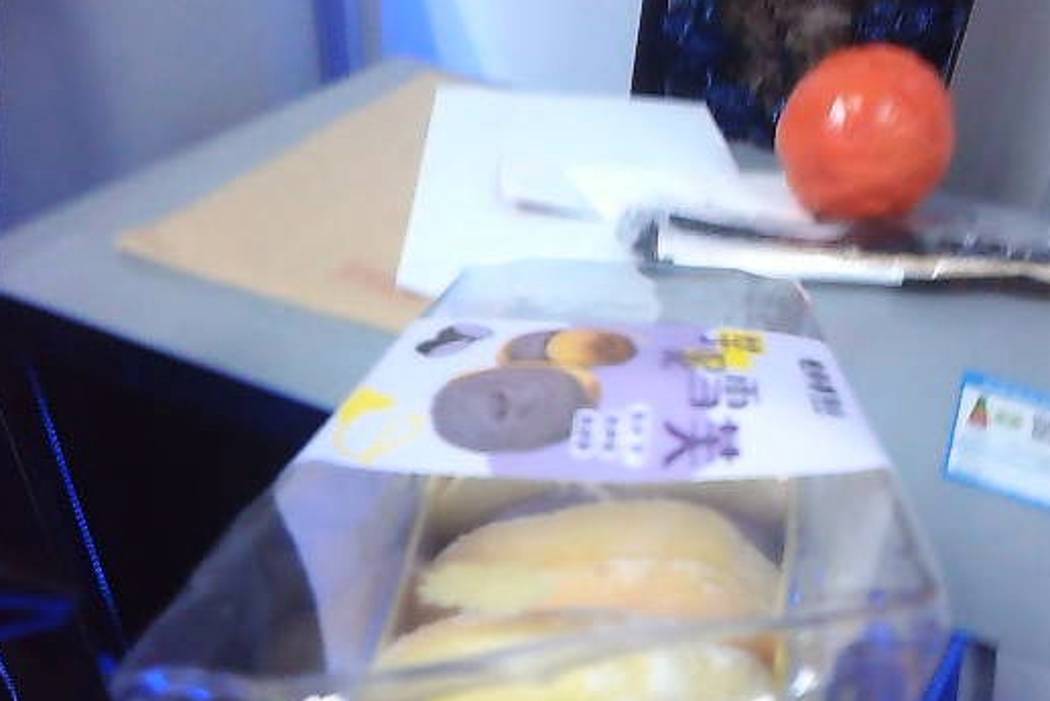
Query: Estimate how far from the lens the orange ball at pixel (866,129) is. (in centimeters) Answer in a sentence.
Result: Relative to the camera, the orange ball at pixel (866,129) sits at a depth of 38.6cm.
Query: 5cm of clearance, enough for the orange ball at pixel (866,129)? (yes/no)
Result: no
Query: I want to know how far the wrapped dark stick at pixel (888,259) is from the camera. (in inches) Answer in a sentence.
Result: Seen from the camera, the wrapped dark stick at pixel (888,259) lies at a depth of 15.1in.
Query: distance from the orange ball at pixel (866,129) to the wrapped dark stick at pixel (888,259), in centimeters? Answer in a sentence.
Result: The straight-line distance between the orange ball at pixel (866,129) and the wrapped dark stick at pixel (888,259) is 5.5cm.
